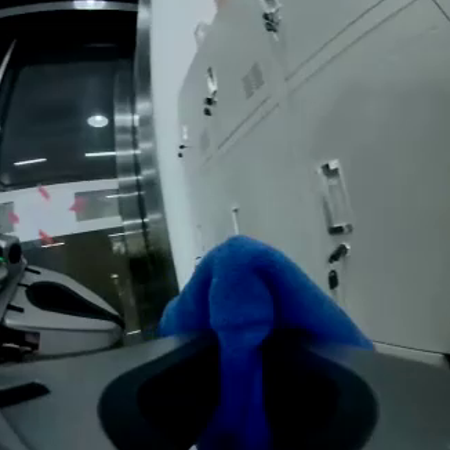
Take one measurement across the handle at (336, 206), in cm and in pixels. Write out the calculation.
True span ≈ 11.1 cm
Opposite edges: (329, 160), (341, 234)
Apparent span = √((341 - 329)² + (234 - 160)²) = 75 px
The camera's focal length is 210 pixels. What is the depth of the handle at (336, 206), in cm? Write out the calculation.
Depth = focal length × true span / apparent span = 210 × 11.1 / 75 = 31.1 cm
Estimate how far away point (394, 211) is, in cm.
22.3
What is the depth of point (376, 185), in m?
0.239
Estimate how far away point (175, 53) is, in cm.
92.4
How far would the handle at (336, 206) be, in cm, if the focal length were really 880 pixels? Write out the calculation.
Depth = focal length × true span / apparent span = 880 × 11.1 / 75 = 130.2 cm
